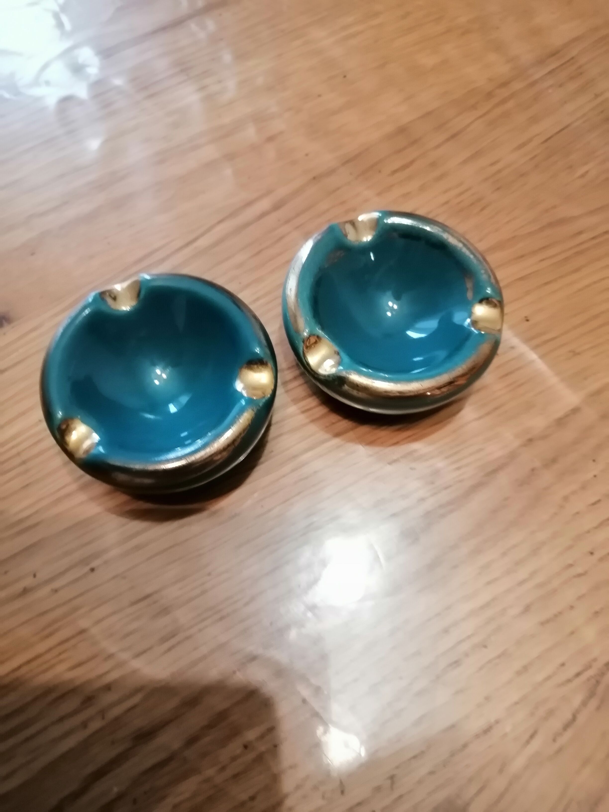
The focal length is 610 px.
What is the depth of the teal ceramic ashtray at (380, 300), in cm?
25.6
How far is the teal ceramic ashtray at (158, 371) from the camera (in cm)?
24.0
